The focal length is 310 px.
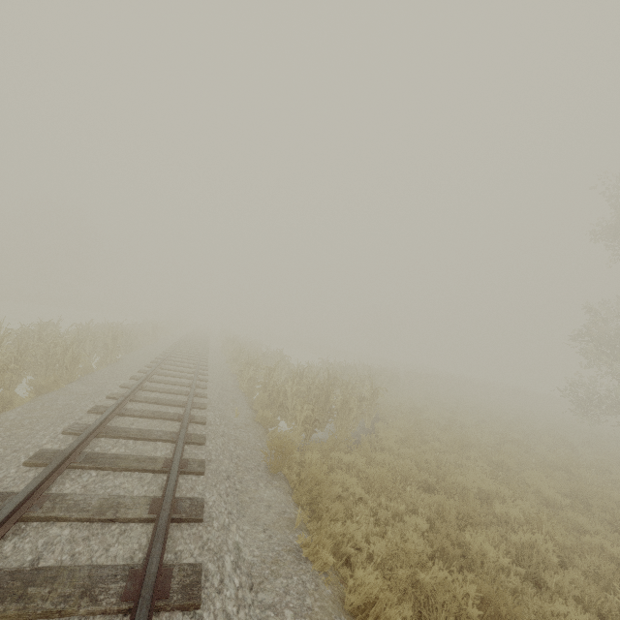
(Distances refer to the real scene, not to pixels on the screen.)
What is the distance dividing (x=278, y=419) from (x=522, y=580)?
7254mm

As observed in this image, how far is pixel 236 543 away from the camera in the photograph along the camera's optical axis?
3840mm

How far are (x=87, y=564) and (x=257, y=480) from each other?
9.67 ft

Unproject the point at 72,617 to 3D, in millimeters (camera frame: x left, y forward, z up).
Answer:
(1933, 2520, -2500)

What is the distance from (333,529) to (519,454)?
37.2 ft

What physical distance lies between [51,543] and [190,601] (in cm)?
163

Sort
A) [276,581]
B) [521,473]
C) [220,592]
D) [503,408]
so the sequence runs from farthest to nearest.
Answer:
[503,408], [521,473], [276,581], [220,592]

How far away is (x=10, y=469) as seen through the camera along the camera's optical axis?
168 inches

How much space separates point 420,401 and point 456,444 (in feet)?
33.5

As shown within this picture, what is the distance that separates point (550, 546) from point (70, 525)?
706 centimetres

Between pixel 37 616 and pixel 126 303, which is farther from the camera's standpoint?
pixel 126 303

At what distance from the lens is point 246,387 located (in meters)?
13.1

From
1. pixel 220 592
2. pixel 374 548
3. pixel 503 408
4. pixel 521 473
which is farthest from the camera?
pixel 503 408

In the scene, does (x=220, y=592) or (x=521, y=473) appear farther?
(x=521, y=473)

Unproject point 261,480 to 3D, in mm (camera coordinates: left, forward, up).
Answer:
(898, 5688, -3119)

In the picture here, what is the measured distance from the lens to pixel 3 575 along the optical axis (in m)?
2.70

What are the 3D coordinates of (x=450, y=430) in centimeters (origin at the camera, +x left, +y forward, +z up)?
(-595, 1309, -509)

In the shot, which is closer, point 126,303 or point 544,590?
point 544,590

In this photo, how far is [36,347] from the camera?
10.1 meters

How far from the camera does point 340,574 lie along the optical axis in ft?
13.9

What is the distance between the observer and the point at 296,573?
144 inches

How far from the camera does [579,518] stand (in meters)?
6.87

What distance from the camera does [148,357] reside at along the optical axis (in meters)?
14.9
